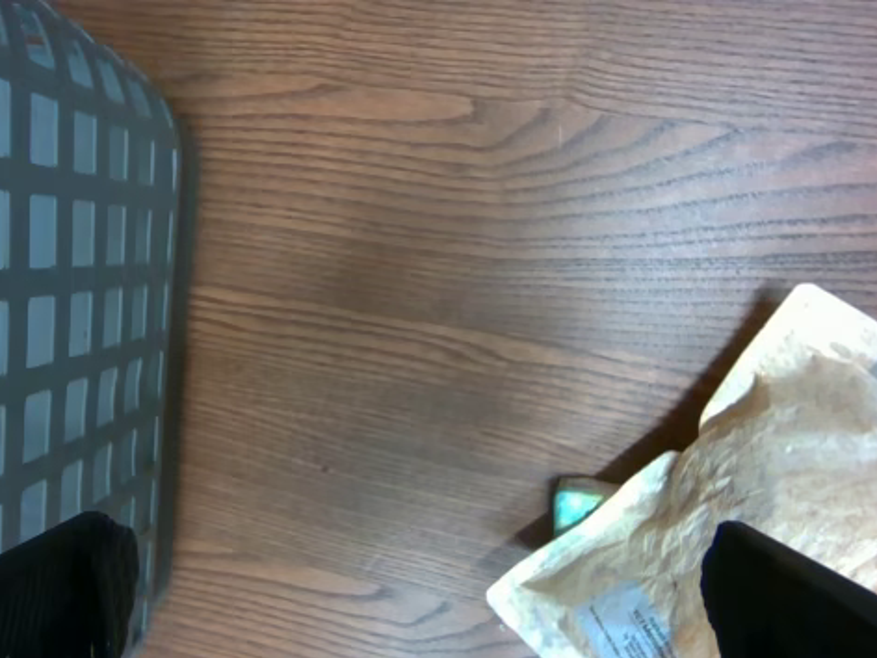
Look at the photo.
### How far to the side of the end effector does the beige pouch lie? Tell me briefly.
6.5 inches right to line up with the beige pouch.

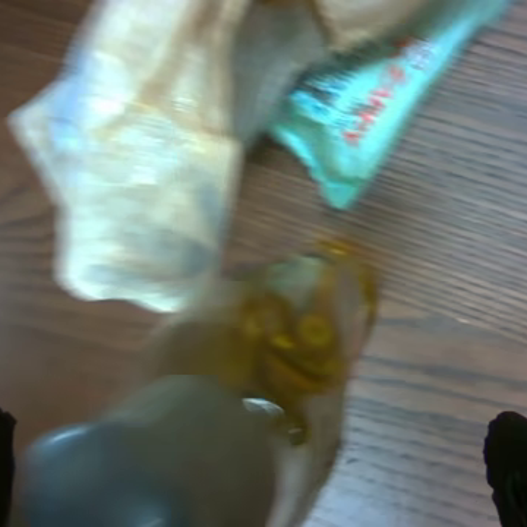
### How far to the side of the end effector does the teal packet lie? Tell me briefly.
1.2 inches right to line up with the teal packet.

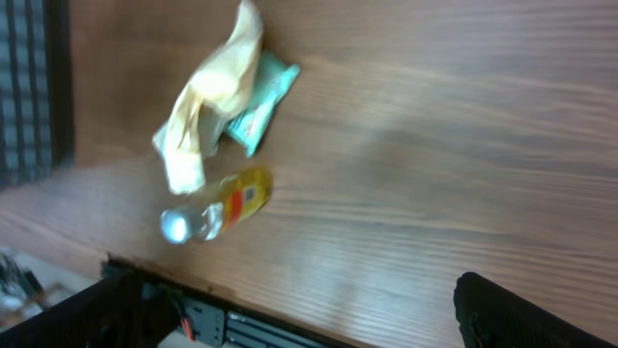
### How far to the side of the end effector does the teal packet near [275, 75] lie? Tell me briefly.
1.5 inches left to line up with the teal packet.

